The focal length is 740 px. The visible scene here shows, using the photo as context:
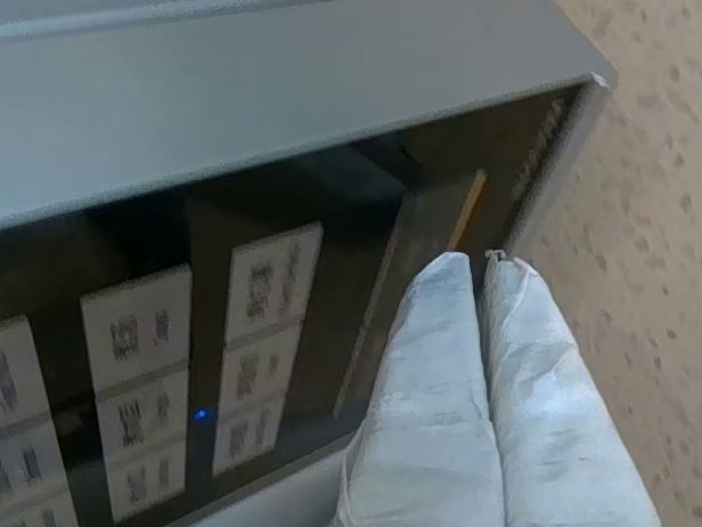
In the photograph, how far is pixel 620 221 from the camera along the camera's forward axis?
21.1 centimetres

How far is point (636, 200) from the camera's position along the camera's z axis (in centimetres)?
20.5

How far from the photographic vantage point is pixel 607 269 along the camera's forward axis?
220 millimetres

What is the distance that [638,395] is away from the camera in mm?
228

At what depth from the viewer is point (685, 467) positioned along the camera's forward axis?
8.85 inches

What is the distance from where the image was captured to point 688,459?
0.222 meters

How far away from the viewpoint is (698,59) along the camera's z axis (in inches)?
7.02

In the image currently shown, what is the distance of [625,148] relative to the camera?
0.202 meters

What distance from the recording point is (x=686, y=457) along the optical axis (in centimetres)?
22.3

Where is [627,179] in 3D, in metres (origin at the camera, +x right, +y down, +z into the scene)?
(0.078, -0.024, 0.204)
